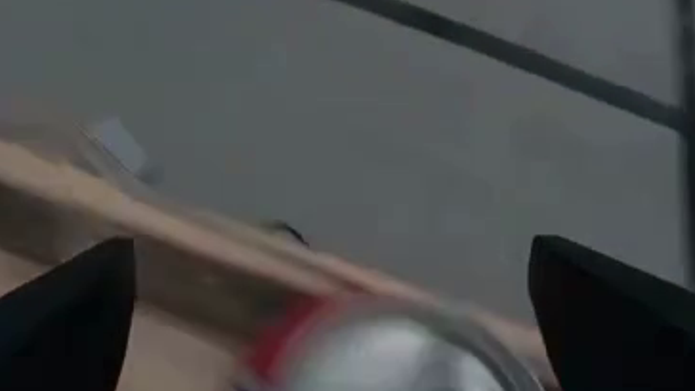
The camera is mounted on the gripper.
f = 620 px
**The surface at [602, 235] is it farther from camera than the surface at [220, 294]?**
yes

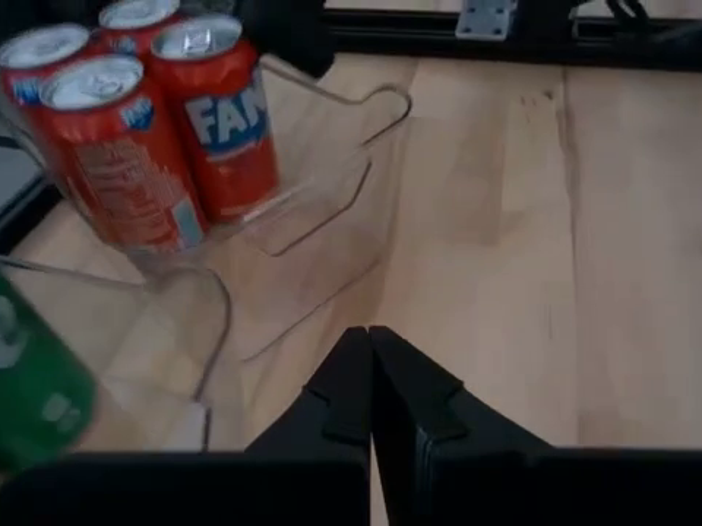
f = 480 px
**The surface at [411, 339] is it farther from camera than the surface at [663, 95]?**
no

